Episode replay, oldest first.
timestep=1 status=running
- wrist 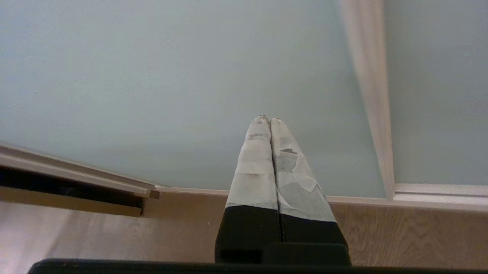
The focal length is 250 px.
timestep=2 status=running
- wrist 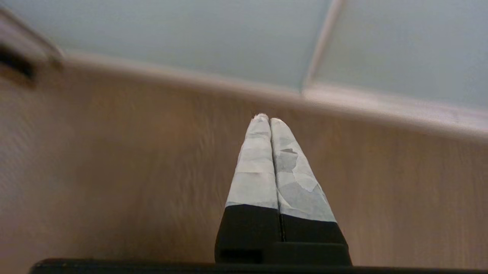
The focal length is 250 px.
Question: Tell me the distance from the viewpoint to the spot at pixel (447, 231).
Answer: Roughly 30.3 in.

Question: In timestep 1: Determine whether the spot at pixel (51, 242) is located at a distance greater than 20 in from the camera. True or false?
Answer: True.

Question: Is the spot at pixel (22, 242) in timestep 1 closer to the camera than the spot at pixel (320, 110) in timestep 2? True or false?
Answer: False.

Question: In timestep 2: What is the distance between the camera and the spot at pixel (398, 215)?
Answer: Roughly 30.9 in.

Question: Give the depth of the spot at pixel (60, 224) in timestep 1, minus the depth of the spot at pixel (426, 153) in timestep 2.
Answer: 28.4 in.

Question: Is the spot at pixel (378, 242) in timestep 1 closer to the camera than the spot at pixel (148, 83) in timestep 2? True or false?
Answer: True.

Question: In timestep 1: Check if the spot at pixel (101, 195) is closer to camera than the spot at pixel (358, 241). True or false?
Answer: False.

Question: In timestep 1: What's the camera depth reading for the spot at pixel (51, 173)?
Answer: Roughly 34.6 in.

